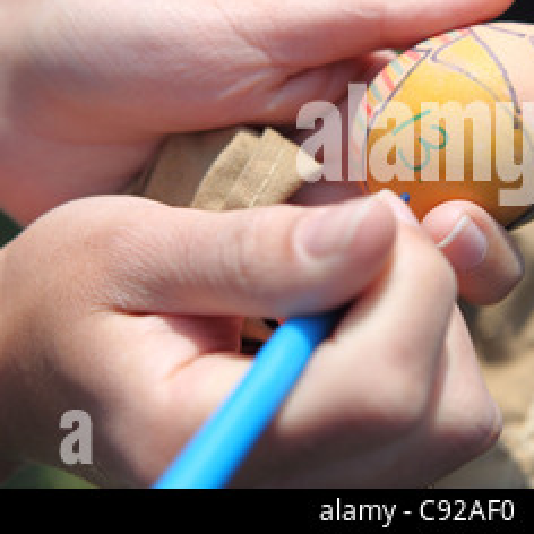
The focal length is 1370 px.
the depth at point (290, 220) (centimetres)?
~26.7 cm
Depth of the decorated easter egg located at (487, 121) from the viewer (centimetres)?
~31.3 cm
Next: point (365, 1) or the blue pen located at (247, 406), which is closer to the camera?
The blue pen located at (247, 406)
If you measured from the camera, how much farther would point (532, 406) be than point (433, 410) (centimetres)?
~7.6 cm
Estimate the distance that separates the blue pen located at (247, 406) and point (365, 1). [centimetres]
~11.7 cm
